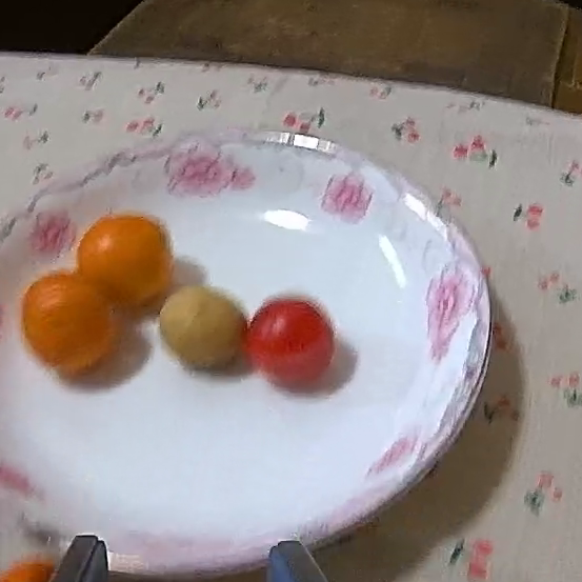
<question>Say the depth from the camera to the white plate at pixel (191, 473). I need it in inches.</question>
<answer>9.6 inches.</answer>
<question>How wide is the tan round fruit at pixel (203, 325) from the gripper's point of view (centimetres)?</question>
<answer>2.9 centimetres, roughly.</answer>
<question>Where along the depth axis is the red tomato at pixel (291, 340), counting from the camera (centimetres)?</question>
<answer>Estimated at 24.2 centimetres.</answer>
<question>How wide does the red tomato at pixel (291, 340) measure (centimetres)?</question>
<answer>Looks like 2.8 centimetres.</answer>
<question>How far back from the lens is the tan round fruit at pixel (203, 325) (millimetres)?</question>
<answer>253 millimetres, roughly.</answer>
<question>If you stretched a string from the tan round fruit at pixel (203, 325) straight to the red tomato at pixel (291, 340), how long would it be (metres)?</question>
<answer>0.029 metres or so.</answer>
